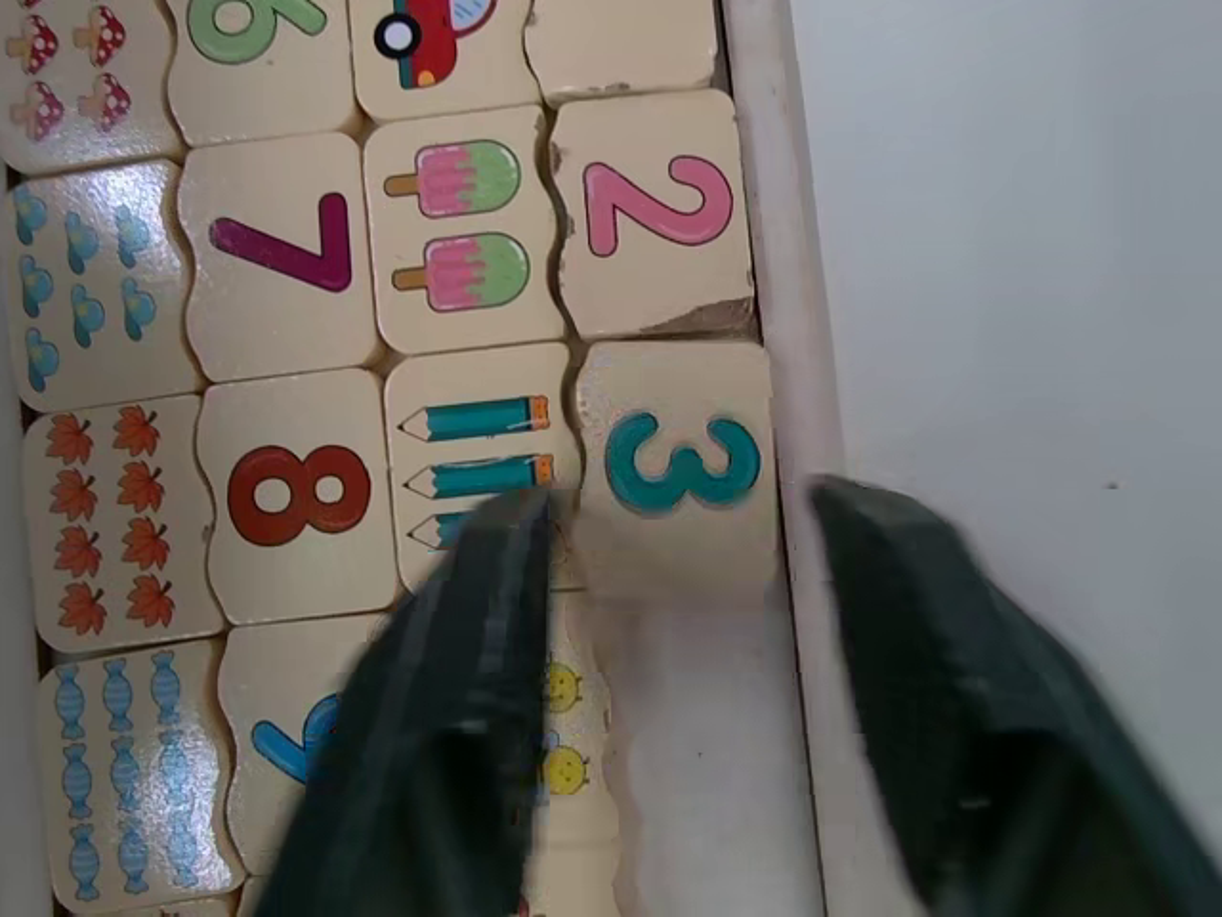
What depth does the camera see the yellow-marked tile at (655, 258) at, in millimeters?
111 millimeters.
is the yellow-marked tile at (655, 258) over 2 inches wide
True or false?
False.
